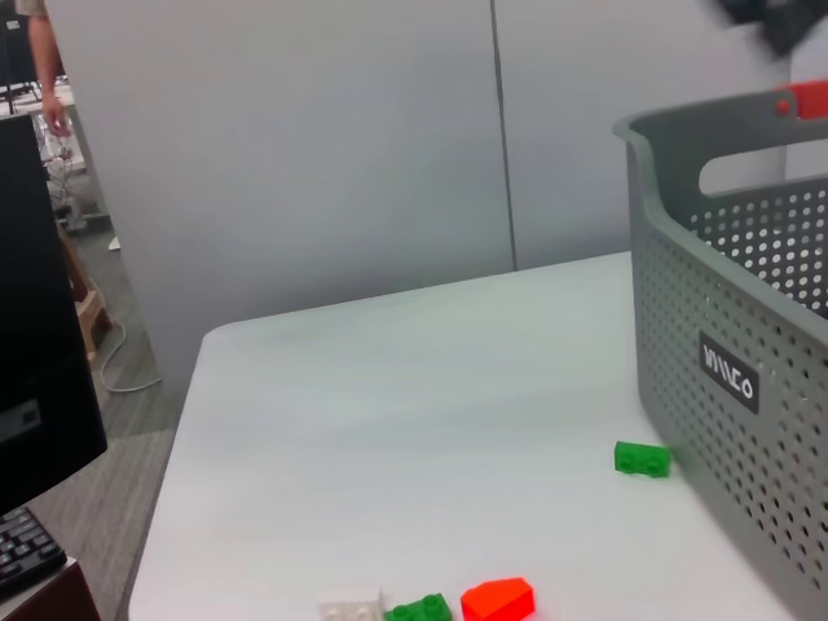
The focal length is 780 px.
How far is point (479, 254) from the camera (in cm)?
79.9
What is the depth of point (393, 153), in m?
0.748
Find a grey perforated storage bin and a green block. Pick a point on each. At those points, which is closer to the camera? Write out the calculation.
Grey perforated storage bin: at (729, 265), depth ≈ 34.6 cm
Green block: at (634, 458), depth ≈ 46.4 cm
Compare the depths: 34.6 < 46.4
Answer: grey perforated storage bin
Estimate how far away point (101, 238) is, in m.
3.507
